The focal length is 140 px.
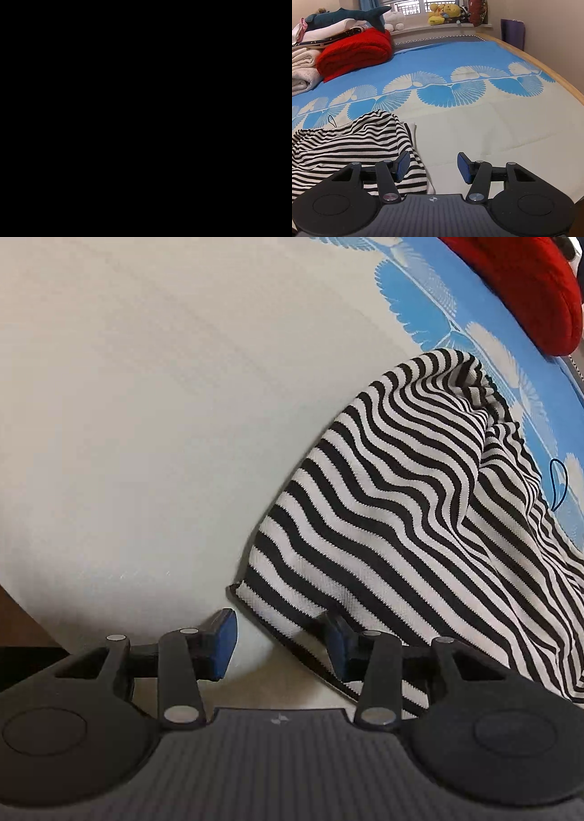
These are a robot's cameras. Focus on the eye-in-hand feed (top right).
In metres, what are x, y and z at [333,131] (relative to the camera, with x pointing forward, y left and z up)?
(0.367, 0.328, -0.042)

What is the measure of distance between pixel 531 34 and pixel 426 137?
4.377 feet

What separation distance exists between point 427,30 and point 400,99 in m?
1.083

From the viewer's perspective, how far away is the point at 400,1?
1.629 metres

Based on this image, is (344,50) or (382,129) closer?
(382,129)

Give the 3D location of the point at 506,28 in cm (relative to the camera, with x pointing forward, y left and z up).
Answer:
(105.3, -64.2, 83.7)

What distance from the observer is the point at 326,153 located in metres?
0.274

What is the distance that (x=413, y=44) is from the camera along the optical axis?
1192 millimetres

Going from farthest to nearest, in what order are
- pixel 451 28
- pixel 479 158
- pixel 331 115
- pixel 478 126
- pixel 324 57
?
pixel 451 28
pixel 324 57
pixel 331 115
pixel 478 126
pixel 479 158

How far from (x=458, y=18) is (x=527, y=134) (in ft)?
4.825

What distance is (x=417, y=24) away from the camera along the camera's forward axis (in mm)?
1308

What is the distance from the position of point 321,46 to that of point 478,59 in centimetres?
116.9

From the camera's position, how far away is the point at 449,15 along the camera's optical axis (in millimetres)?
1240

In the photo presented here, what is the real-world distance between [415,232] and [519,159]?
324 mm

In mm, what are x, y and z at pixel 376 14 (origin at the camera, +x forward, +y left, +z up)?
(800, 444, 778)

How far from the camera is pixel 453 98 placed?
498mm

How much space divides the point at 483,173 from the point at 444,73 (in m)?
0.628

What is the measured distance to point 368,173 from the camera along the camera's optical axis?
78 mm

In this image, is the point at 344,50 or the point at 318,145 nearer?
the point at 318,145

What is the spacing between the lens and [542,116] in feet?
1.246

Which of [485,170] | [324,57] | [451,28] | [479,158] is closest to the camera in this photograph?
[485,170]

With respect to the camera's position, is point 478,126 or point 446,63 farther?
point 446,63

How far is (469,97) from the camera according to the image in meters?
0.494
